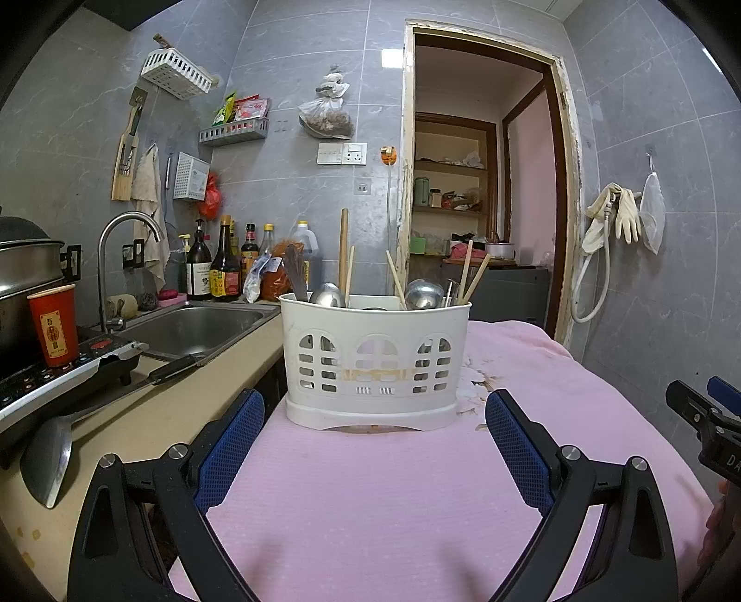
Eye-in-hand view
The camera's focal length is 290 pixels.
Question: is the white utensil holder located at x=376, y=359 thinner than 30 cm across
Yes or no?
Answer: Yes

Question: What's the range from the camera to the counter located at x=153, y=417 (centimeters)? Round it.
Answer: 22

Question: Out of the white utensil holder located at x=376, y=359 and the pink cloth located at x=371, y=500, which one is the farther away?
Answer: white utensil holder

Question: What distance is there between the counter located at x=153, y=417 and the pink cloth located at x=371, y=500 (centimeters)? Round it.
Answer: 24

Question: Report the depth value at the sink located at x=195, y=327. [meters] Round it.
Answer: 0.72

